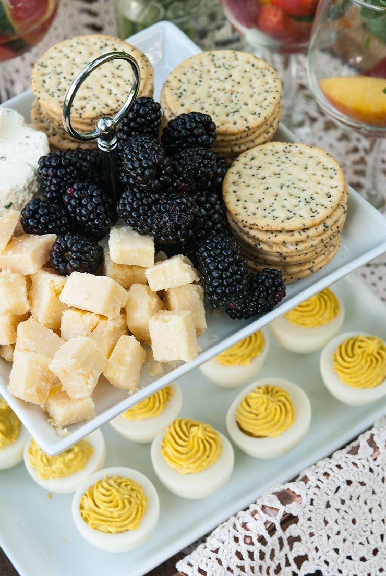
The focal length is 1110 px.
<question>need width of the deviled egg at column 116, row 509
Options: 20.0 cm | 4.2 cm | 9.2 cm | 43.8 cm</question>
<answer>4.2 cm</answer>
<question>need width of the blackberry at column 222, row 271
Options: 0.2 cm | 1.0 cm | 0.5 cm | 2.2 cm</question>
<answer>2.2 cm</answer>
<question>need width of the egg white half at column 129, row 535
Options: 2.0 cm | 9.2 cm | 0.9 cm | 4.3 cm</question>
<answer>4.3 cm</answer>
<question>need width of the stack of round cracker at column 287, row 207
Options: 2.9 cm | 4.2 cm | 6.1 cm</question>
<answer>6.1 cm</answer>
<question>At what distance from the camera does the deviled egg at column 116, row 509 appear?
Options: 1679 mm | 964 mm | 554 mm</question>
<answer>554 mm</answer>
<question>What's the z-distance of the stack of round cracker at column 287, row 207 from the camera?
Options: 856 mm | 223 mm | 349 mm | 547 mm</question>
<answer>547 mm</answer>
